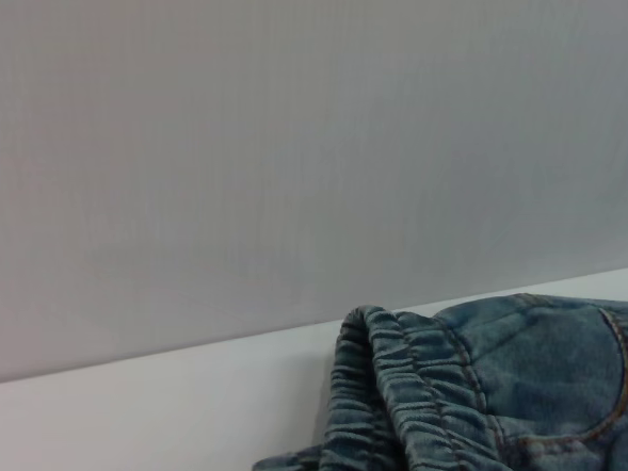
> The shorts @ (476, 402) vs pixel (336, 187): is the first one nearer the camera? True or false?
true
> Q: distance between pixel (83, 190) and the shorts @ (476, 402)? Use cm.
16.8 cm
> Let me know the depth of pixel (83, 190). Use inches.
9.9 in
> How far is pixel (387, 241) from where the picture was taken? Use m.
0.320 m
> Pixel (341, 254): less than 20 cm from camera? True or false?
false
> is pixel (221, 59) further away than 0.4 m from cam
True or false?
false
